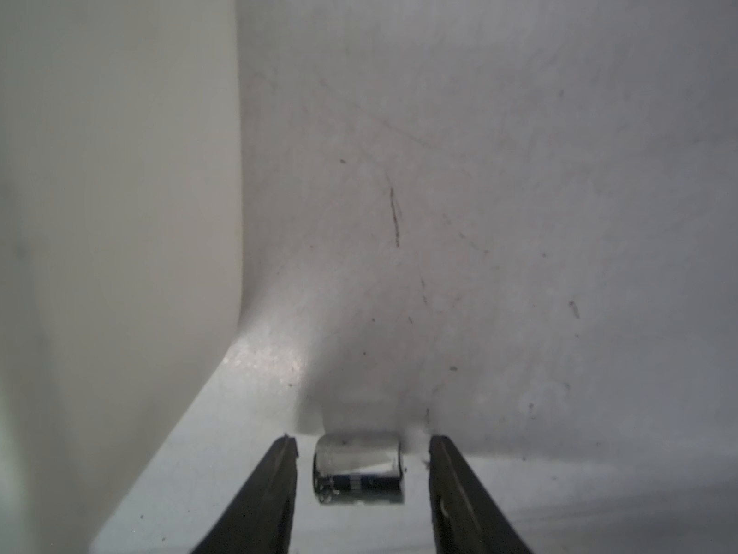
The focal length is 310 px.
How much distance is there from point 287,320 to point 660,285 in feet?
0.321

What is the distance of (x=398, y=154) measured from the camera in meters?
0.075

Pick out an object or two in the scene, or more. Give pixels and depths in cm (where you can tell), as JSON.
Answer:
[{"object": "box wall", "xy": [75, 239]}, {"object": "short socket", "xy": [359, 466], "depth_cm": 8.7}]

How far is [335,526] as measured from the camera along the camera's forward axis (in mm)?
112

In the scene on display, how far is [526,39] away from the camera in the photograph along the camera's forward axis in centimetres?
6.6

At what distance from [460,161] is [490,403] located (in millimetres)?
65

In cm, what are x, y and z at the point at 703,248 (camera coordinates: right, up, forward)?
(8.0, 0.6, 7.5)

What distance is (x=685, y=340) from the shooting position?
0.081 m

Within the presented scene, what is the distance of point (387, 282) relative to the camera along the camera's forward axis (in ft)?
0.277

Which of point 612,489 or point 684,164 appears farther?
point 612,489

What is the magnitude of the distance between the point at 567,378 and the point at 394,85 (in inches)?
3.35

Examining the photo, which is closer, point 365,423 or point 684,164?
point 684,164

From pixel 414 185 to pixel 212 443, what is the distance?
104 mm

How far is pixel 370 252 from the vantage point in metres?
0.082

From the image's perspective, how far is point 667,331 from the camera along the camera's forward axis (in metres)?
0.081

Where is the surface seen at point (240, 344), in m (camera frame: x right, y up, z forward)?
(-0.039, -0.019, 0.094)

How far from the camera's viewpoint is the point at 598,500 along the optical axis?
98 millimetres
